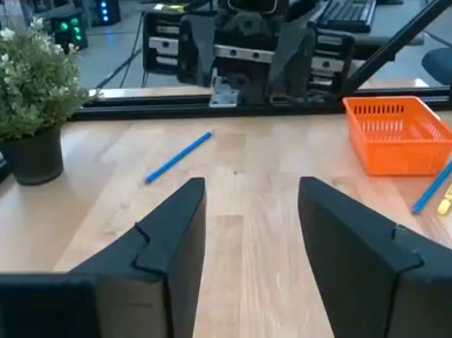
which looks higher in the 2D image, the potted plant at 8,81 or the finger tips the potted plant at 8,81
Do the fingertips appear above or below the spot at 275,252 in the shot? above
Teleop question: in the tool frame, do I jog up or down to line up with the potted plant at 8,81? down
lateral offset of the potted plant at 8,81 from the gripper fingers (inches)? left: 9.8 inches
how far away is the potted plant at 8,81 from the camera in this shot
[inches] ~16.7 inches
